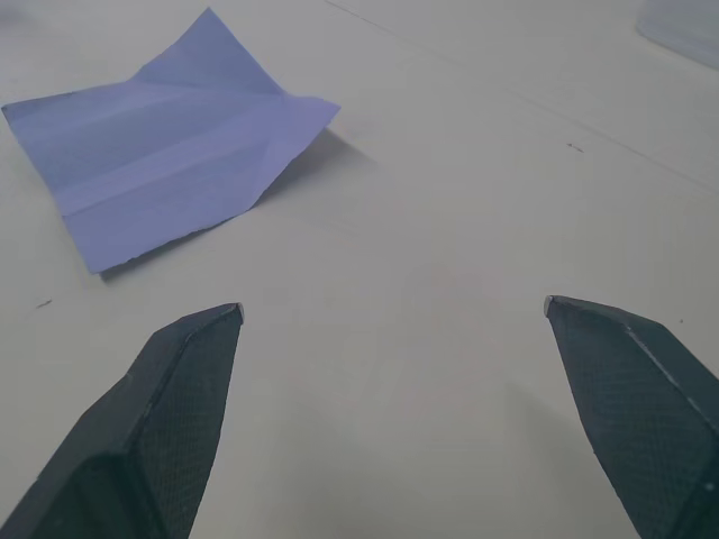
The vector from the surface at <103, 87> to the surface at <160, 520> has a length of 25.6 cm.
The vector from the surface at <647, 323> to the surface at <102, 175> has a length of 22.2 cm.
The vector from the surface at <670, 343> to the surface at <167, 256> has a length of 17.9 cm.
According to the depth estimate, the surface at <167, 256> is 18.8 cm from the camera.
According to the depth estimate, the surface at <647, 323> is 7.4 cm from the camera.
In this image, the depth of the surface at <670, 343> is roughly 7.0 cm.
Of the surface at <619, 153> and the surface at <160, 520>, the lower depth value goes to the surface at <160, 520>.
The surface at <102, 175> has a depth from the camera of 20.6 cm.
